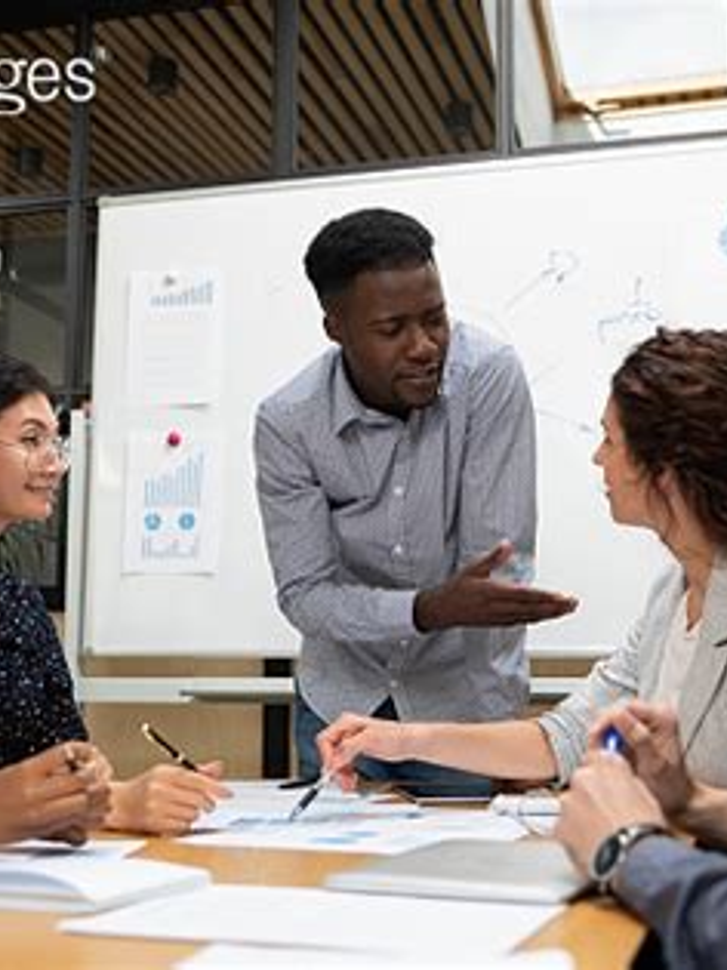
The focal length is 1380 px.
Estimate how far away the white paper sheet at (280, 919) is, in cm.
100.3
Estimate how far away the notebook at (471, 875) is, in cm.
115.9
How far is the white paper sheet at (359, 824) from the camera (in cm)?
159.8
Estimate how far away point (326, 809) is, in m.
1.839
